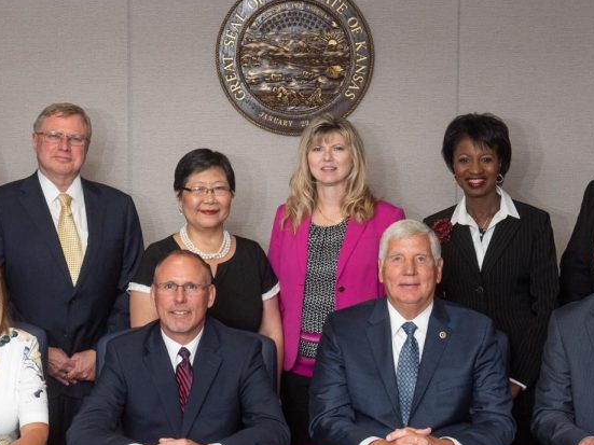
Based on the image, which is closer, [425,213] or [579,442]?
[579,442]

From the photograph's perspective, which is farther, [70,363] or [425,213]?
[425,213]

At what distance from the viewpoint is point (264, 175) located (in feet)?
17.3

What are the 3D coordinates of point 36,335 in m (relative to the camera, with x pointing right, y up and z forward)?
(-0.85, -0.37, 3.51)

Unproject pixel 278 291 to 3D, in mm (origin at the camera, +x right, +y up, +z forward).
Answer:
(-70, -263, 4091)

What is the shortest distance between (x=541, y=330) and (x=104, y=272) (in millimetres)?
1686

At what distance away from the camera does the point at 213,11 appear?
521 cm

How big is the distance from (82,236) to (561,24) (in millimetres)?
2582

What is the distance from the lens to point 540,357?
4045mm

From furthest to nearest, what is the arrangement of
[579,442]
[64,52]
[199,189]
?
1. [64,52]
2. [199,189]
3. [579,442]

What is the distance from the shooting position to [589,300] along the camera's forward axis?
3553mm

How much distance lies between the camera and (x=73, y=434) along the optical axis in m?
3.12

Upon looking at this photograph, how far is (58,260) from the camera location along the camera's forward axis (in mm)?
4069

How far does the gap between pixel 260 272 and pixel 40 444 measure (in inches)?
44.6

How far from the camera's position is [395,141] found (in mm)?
5251

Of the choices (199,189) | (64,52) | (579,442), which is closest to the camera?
(579,442)

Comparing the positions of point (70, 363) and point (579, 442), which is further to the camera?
point (70, 363)

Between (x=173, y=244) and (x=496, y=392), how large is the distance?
130cm

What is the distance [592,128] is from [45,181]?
2672mm

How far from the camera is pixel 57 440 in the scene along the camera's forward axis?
4.08m

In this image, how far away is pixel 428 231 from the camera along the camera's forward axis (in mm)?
3562

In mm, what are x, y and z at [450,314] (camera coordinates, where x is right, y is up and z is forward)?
(502, -300, 3523)

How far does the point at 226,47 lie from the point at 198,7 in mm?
244
